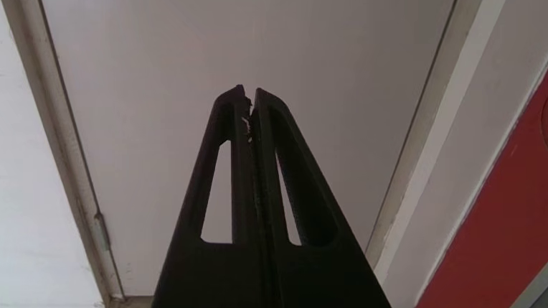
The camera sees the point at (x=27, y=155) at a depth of 64.9 cm.
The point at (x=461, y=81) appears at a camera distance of 65.6 cm.
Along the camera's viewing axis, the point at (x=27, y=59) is 55.2 cm out.
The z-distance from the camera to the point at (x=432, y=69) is 66.9 cm.
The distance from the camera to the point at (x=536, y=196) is 66.8 cm.
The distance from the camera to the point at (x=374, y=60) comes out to 64.4 cm.
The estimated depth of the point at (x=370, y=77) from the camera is 66.3 cm.
